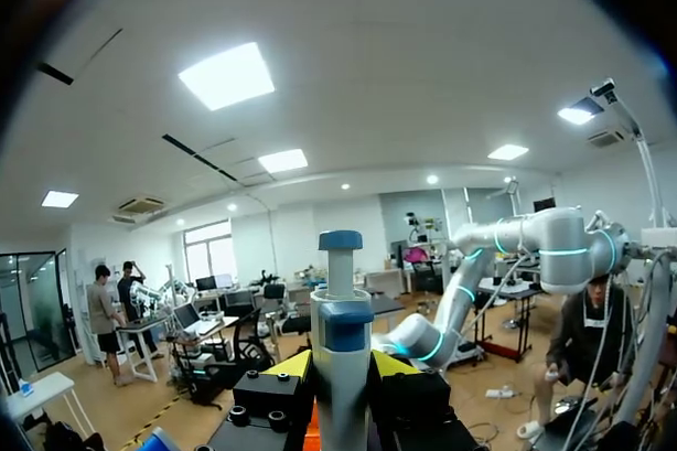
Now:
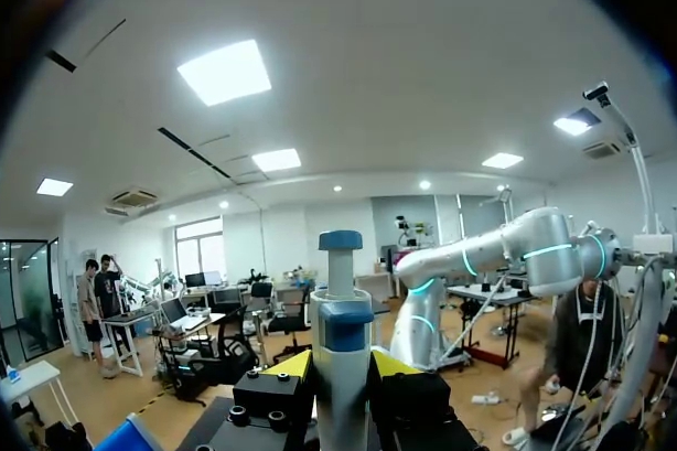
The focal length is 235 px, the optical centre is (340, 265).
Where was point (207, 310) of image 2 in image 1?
[220, 314]
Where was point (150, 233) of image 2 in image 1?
[159, 238]
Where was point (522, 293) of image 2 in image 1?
[533, 286]
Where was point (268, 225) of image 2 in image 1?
[277, 225]
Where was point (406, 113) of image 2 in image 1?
[410, 108]
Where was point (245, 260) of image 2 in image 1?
[255, 262]
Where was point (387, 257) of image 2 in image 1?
[397, 253]
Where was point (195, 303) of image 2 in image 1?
[207, 307]
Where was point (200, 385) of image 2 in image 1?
[215, 389]
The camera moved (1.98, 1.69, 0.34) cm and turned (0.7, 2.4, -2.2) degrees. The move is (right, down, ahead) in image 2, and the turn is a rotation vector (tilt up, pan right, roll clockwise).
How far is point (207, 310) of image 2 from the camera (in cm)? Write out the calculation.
In image 1: (220, 314)
Lens distortion: too large to triangulate
Depth ≈ 223.4 cm
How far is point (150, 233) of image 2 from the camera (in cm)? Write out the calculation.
In image 1: (159, 238)
Lens distortion: too large to triangulate
Depth ≈ 445.5 cm
